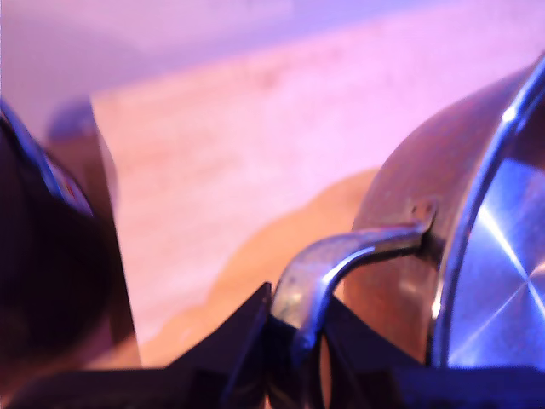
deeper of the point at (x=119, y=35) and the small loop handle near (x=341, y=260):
The point at (x=119, y=35)
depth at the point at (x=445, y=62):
0.336 m
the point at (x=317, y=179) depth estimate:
0.296 m
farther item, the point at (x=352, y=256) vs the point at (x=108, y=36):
The point at (x=108, y=36)
